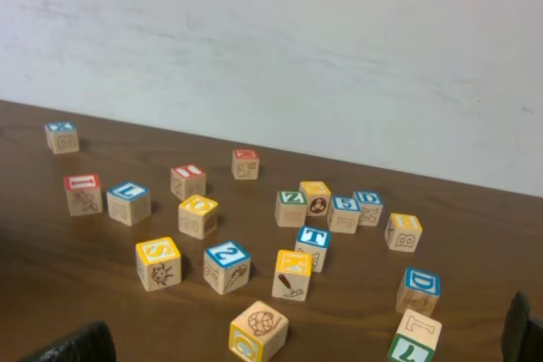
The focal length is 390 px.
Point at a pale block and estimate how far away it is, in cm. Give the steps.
Location: (227, 257)
Opposite edges: (227, 242), (227, 293)
Apparent size = 293 - 242 = 51 px
Actual size ~ 4.3 cm
Depth = focal length * actual size / apparent size = 390 * 4.3 / 51 = 32.9 cm
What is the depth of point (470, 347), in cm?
33.2
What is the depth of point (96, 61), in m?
0.567
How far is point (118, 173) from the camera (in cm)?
47.6
